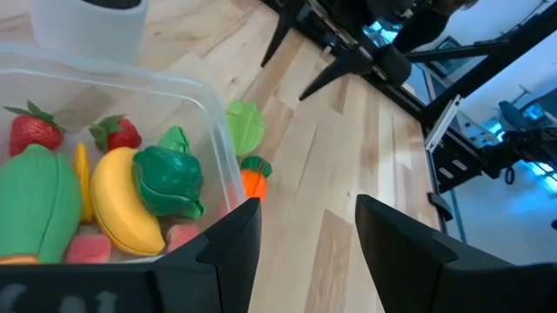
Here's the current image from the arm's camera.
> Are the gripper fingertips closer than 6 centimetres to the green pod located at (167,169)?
no
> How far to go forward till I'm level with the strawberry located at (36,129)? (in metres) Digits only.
0.099
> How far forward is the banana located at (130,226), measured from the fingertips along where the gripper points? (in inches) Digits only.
2.9
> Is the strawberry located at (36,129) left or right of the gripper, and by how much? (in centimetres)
left: 18.7
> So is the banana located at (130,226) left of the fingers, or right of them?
left
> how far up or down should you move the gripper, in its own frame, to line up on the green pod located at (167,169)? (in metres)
down: 0.022
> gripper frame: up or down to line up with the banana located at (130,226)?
down
